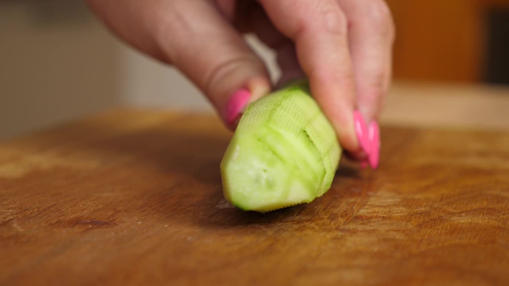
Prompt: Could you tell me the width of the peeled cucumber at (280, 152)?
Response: 3.6 cm

